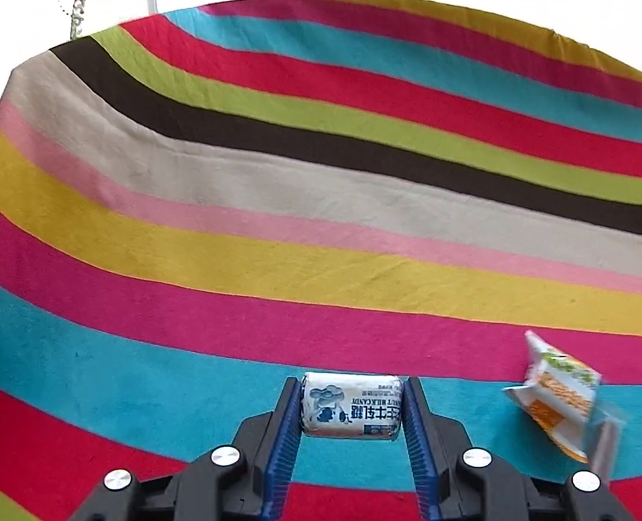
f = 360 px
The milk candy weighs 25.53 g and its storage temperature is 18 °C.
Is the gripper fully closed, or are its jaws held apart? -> The gripper is partly open, with its jaws held apart by the candy between them.
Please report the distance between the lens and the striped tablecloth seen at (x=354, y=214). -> 274mm
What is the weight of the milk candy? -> 25.53 g
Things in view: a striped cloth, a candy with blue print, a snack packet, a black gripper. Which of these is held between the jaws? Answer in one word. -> Candy
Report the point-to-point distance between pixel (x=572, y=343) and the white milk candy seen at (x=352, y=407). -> 180mm
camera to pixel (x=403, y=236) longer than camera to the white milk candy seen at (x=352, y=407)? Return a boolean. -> True
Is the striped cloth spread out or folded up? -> The striped cloth is spread out.
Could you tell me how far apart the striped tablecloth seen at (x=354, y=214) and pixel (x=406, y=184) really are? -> 60mm
